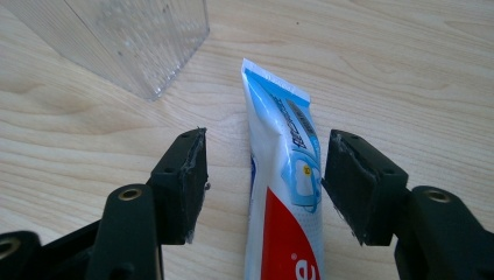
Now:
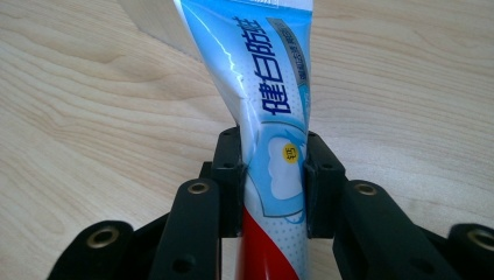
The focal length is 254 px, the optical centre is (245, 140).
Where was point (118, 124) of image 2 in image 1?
[34, 163]
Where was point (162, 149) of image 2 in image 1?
[85, 190]
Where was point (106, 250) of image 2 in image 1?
on the gripper
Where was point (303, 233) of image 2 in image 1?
on the gripper
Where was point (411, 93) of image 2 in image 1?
[339, 119]
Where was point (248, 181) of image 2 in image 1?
moved
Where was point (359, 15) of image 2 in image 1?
[289, 41]
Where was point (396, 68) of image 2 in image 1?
[325, 93]
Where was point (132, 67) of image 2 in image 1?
[52, 97]
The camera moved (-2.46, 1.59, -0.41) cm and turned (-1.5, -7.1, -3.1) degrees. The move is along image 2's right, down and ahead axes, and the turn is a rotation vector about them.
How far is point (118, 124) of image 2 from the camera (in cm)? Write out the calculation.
In image 1: (34, 163)
Lens distortion: small
Without the rotation = (34, 163) rotated by (1.5, 7.1, 3.1) degrees = (82, 145)
Shift in x = 82 - 118 = -36 px
Pixels from centre = 82 - 245 = -163 px
Depth = (focal length · move right - pixels from centre · move ahead) / shift = (254 · (-2.46) - (-163) · (-0.41)) / (-36) = (-624.84 - 66.83) / (-36) = -691.67 / (-36) = 19.2 cm
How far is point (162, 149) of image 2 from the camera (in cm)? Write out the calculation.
In image 1: (85, 190)
Lens distortion: small
Without the rotation = (85, 190) rotated by (1.5, 7.1, 3.1) degrees = (124, 173)
Shift in x = 124 - 162 = -38 px
Pixels from centre = 124 - 245 = -121 px
Depth = (focal length · move right - pixels from centre · move ahead) / shift = (254 · (-2.46) - (-121) · (-0.41)) / (-38) = (-624.84 - 49.61) / (-38) = -674.45 / (-38) = 17.7 cm
